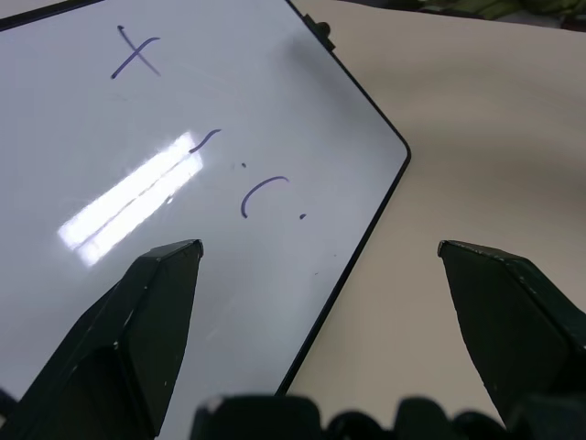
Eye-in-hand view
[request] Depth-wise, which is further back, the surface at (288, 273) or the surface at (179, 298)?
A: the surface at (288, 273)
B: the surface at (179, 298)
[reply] A
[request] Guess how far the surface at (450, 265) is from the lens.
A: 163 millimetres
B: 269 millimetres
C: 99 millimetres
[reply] C
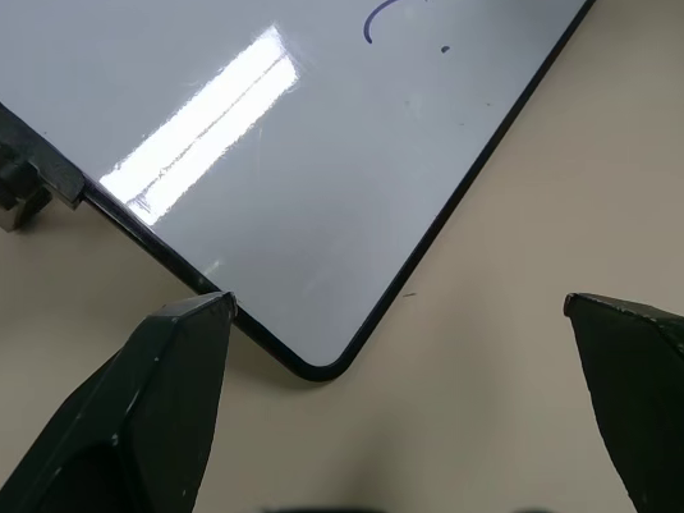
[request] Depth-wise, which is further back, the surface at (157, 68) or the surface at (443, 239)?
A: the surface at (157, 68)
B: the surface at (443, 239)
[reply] B
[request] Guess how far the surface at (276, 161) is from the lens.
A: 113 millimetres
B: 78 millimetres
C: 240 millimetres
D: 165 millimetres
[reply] D
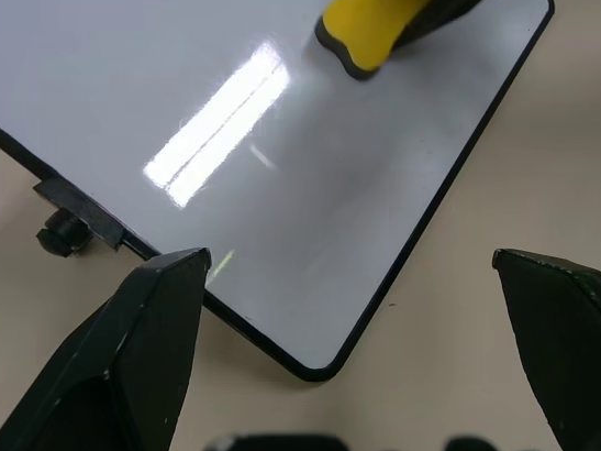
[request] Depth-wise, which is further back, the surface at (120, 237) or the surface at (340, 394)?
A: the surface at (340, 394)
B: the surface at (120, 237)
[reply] A
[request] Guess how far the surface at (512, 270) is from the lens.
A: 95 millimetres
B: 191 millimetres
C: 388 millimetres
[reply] A
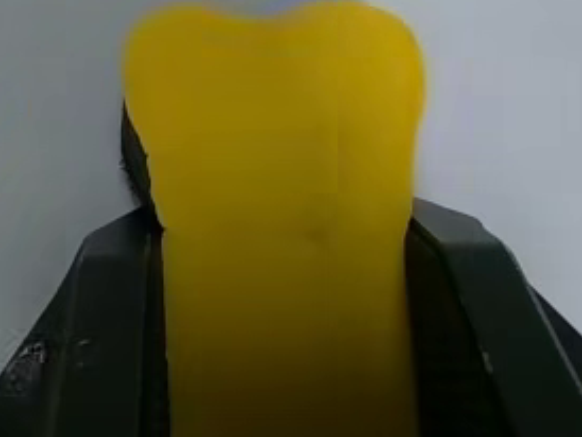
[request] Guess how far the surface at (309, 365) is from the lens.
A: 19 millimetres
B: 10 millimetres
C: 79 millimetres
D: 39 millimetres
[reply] C
